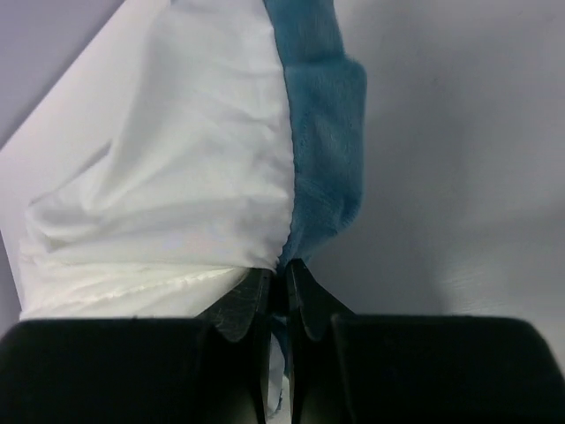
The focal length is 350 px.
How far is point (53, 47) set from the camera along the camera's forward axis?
56.1cm

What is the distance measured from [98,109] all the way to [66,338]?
0.625 metres

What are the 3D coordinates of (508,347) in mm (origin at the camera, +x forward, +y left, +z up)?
(31, -21, -12)

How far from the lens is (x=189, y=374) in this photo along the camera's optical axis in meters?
0.036

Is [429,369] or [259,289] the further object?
[259,289]

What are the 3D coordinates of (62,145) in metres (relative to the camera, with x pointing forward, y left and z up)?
(0.628, 0.398, 0.131)

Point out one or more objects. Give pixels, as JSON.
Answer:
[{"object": "blue ruffle", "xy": [321, 133]}]

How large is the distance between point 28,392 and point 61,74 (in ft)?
2.484

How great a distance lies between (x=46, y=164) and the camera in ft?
2.180

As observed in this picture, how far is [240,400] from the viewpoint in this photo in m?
0.064

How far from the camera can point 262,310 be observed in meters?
0.090

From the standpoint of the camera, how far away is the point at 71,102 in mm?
601

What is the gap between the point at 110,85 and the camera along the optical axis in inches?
21.25

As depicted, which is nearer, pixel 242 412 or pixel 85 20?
pixel 242 412

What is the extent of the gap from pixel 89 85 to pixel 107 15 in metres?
0.112

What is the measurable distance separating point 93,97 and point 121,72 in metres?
0.081

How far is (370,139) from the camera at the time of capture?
0.292 metres

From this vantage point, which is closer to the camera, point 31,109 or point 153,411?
point 153,411
